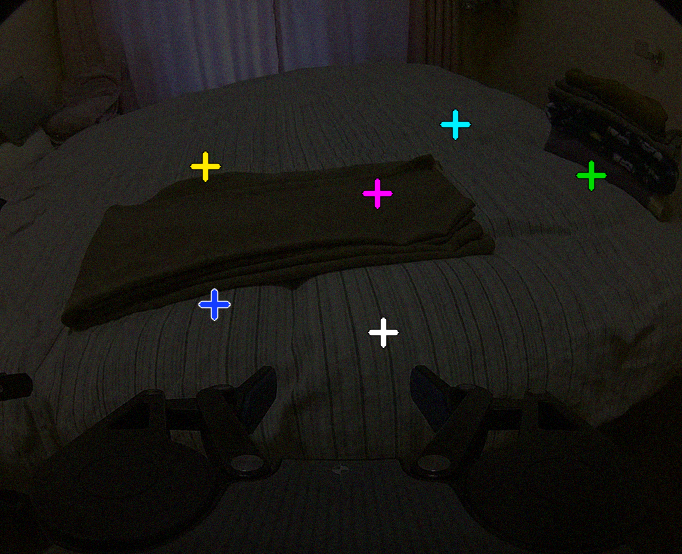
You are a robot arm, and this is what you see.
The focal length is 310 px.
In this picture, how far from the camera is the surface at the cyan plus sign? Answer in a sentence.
The surface at the cyan plus sign sits about 56.8 centimeters away.

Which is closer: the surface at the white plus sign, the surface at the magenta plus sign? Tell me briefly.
Looks like the surface at the white plus sign.

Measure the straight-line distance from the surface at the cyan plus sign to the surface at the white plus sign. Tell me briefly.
~57.5 centimeters

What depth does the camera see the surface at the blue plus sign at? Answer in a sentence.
Its depth is about 23.3 centimeters.

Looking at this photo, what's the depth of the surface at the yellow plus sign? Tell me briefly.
48.6 centimeters or so.

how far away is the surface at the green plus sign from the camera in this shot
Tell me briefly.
Roughly 38.8 centimeters from the viewpoint.

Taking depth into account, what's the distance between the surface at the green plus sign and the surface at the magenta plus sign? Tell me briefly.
Around 42.2 centimeters.

